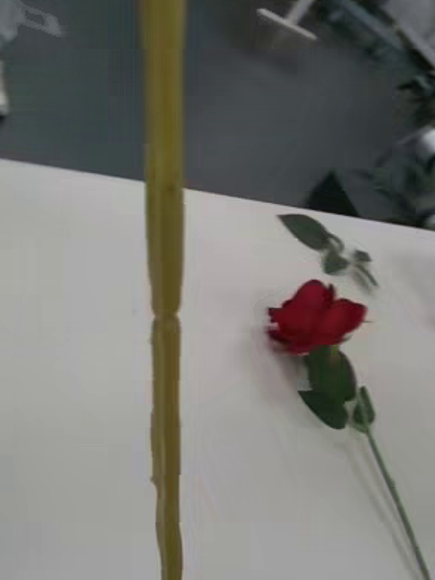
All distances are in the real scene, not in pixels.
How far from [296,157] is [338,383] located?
2.63m

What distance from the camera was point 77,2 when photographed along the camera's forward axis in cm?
270.6

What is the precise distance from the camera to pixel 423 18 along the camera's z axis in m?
6.32

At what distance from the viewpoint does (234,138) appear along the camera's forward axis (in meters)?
2.78

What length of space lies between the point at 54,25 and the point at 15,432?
2.43m

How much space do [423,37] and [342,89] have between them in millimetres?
2650

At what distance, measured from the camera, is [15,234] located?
482 millimetres

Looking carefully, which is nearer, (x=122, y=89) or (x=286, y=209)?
(x=286, y=209)

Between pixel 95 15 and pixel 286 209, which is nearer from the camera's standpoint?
pixel 286 209

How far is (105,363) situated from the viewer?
1.464 feet

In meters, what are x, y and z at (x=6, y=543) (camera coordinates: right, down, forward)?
(-0.121, 0.146, 0.315)

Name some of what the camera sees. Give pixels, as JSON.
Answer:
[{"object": "blue-flower stem", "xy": [164, 302]}]

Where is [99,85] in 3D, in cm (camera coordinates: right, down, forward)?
(-46.4, -80.4, 231.2)

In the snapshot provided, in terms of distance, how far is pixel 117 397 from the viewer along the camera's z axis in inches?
16.97

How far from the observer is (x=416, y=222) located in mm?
2625

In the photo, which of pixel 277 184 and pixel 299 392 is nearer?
pixel 299 392

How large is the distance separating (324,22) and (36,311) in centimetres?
564.9

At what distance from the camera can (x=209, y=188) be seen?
2.34 metres
